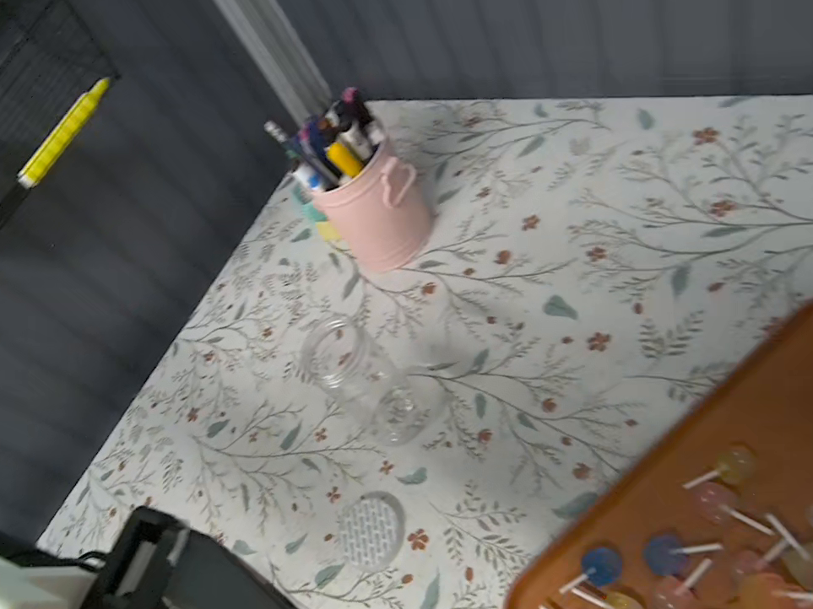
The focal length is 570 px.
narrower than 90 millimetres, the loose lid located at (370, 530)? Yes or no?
Yes.

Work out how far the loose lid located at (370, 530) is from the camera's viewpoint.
The depth is 0.464 metres.

